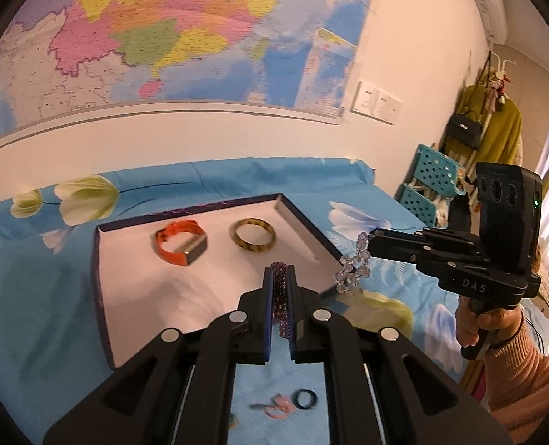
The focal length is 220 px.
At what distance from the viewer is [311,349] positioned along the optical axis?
0.218ft

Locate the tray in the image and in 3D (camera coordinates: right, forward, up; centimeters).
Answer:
[103, 294], at (-18.0, 17.1, -7.7)

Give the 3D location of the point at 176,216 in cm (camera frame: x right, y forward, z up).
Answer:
(-13.5, 28.4, 0.8)

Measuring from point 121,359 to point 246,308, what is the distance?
6.53 inches

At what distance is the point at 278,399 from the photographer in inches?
6.07

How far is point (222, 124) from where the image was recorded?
351 mm

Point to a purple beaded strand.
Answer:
[280,297]

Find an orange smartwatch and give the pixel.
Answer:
[180, 242]

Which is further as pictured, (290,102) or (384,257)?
(290,102)

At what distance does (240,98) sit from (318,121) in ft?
0.656

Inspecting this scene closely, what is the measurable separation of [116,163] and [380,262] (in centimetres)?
46.9

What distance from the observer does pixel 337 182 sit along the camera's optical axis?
551mm

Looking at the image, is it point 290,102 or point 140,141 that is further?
point 290,102

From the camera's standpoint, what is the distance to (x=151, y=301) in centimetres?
19.9

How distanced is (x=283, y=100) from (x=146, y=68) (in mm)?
260

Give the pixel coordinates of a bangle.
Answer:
(253, 234)

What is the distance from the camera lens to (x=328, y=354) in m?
0.062

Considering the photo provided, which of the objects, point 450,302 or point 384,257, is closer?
point 384,257

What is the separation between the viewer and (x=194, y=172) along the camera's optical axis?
357mm

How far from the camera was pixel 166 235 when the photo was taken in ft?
0.870

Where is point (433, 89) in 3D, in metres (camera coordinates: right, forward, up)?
(0.673, 0.614, 0.559)
